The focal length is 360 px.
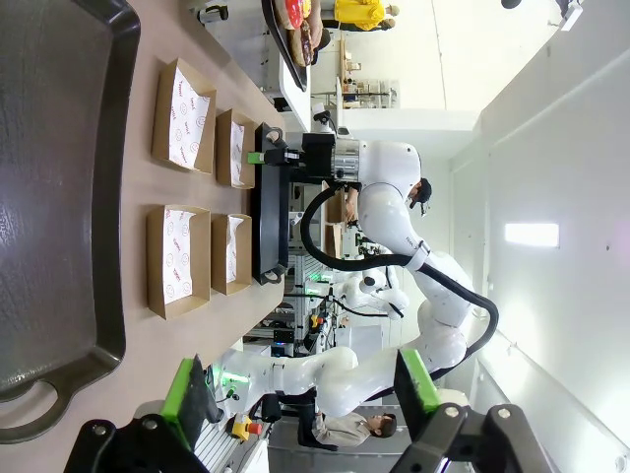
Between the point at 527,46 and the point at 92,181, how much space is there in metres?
5.153

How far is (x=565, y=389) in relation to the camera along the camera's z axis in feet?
6.291

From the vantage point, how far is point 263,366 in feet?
3.236

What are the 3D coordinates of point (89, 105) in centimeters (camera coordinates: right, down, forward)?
(-22.4, -14.1, 29.9)

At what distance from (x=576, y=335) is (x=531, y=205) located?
48.72 inches

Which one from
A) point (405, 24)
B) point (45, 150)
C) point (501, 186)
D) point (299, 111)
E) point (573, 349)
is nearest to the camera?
point (45, 150)

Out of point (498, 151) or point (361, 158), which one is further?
point (498, 151)

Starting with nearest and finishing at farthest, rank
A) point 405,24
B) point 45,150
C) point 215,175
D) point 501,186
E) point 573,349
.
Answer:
point 45,150 → point 215,175 → point 573,349 → point 501,186 → point 405,24

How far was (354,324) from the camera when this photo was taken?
9.292ft

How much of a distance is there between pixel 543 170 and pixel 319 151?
2.609 meters

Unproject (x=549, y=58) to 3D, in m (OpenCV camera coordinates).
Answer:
(1.910, -1.464, 2.094)

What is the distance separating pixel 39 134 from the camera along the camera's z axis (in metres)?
0.240

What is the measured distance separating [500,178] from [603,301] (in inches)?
77.16

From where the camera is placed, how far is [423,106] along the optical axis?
426.4cm

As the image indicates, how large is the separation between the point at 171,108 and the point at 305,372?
0.814 meters

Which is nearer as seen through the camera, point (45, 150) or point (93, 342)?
point (45, 150)

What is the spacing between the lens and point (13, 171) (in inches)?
8.46

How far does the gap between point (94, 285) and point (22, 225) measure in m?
0.111

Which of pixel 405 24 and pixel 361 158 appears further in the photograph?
pixel 405 24

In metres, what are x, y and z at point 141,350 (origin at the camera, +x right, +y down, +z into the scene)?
(-0.212, 0.135, 0.406)

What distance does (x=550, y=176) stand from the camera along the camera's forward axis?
7.643ft

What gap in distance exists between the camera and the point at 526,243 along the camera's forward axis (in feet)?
9.098

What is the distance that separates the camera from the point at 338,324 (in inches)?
112.67
